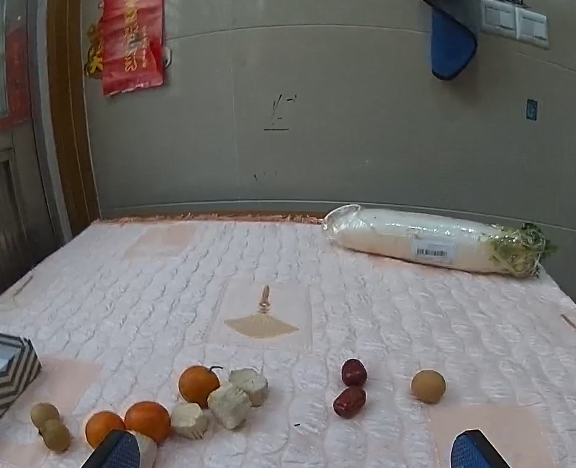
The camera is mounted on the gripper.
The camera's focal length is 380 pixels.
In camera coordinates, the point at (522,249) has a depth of 0.46 m.
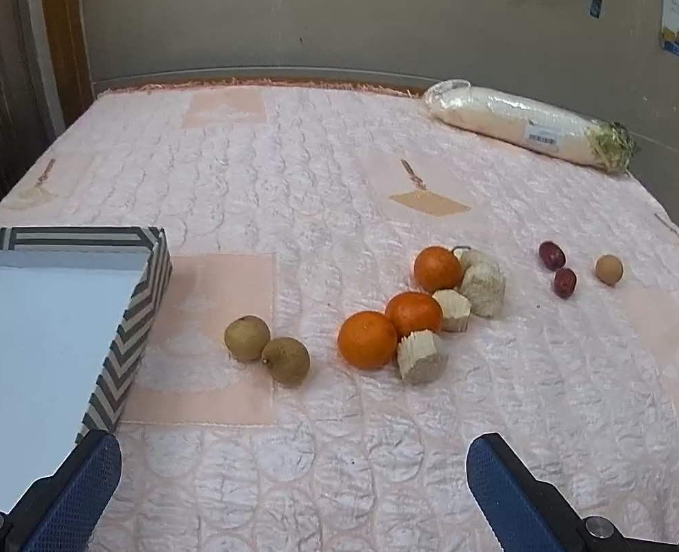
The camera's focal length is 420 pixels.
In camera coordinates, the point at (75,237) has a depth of 0.25 m.
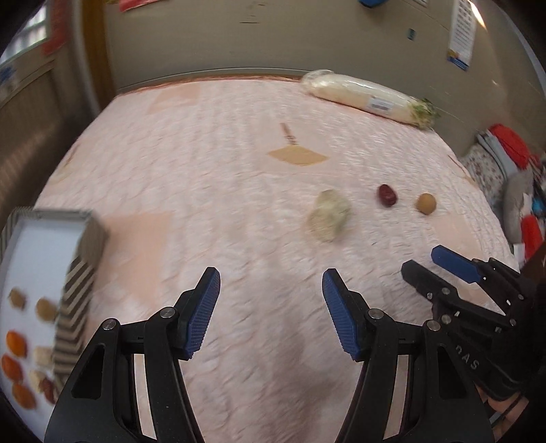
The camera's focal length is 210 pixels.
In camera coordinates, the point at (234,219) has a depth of 0.19 m.
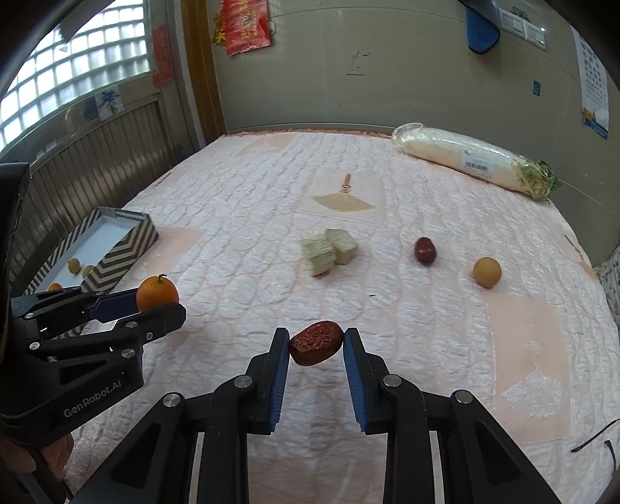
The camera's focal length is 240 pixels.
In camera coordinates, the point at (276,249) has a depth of 0.23 m.
